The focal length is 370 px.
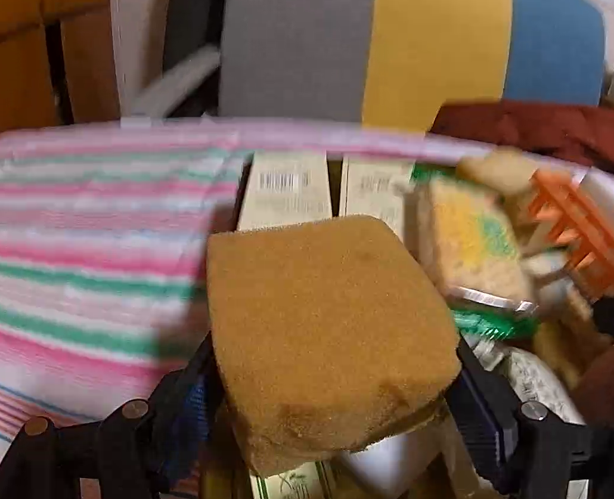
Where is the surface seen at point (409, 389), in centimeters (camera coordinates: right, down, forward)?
(2.5, 3.5, 8.4)

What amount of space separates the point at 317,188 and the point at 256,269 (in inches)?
4.39

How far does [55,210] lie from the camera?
0.919 feet

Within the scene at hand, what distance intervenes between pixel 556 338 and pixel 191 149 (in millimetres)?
365

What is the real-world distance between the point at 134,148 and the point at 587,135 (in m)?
0.637

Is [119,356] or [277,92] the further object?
[277,92]

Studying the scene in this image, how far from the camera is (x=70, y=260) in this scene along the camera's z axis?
0.235 metres

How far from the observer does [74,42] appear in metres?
0.795

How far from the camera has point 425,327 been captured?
9.7 centimetres

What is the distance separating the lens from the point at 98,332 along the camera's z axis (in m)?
0.192

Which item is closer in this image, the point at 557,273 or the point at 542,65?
the point at 557,273

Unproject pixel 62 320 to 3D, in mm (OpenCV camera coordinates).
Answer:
(-158, 46, 195)

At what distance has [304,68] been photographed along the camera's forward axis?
82.9 cm

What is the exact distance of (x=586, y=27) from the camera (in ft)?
2.302

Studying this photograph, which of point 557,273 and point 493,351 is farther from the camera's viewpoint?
point 557,273

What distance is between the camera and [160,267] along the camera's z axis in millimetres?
235

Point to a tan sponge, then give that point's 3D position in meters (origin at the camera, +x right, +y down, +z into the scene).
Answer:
(329,328), at (0.006, 0.021, 0.095)
